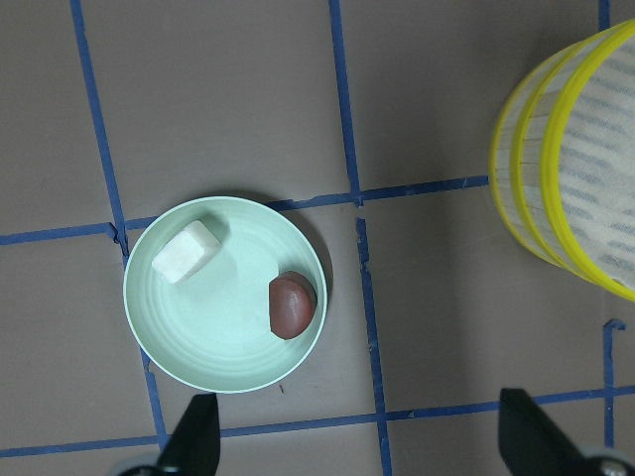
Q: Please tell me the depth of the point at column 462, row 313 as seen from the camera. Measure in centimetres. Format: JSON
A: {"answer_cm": 47.4}
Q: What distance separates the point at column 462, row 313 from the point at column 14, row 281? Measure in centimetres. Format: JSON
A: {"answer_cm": 46.7}
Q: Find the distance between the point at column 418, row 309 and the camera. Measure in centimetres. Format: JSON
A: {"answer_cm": 47.5}
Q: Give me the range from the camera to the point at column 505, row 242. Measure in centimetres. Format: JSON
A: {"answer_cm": 46.1}
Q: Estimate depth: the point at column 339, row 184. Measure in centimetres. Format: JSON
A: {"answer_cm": 45.4}
